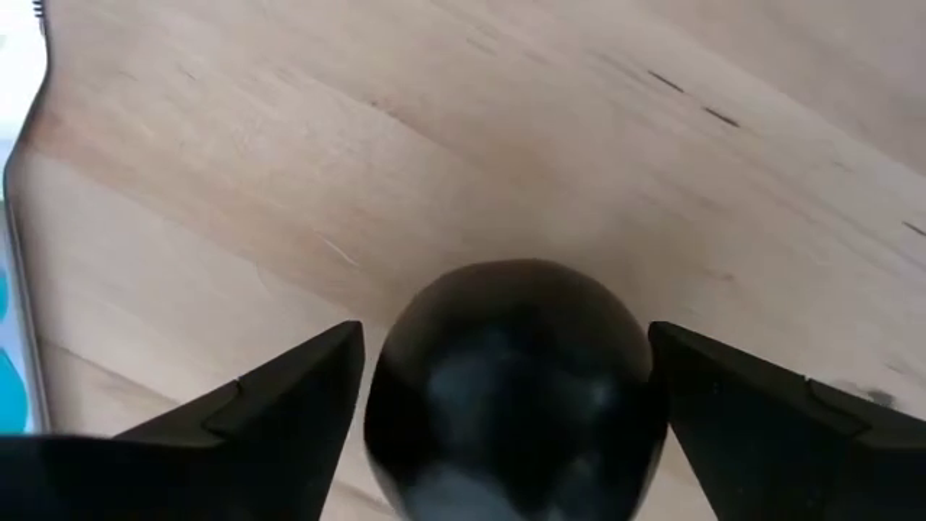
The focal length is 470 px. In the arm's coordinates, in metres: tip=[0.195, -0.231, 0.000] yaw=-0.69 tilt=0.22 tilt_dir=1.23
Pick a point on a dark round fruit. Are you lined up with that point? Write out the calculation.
Dark round fruit: at (510, 390)
Spot straight below the gripper: (510, 346)
Offset right in the picture ≈ 0.000 m
Offset up in the picture ≈ 0.003 m
Picture right, in the arm's axes = (cos(yaw), sin(yaw)) = (cos(-0.69), sin(-0.69)) = (0.771, -0.637)
Picture up, in the arm's axes = (-sin(yaw), cos(yaw)) = (0.637, 0.771)
Move = offset right * picture right + offset up * picture up = 0.000 * (0.771, -0.637) + 0.003 * (0.637, 0.771) = (0.002, 0.002) m
Target = tip + move = (0.195, -0.231) + (0.002, 0.002) = (0.197, -0.229) m
Length of the move = sqrt(0.002^2 + 0.002^2) = 0.003 m
Lined up (within 0.02 m)? 0.003 < 0.02, so yes
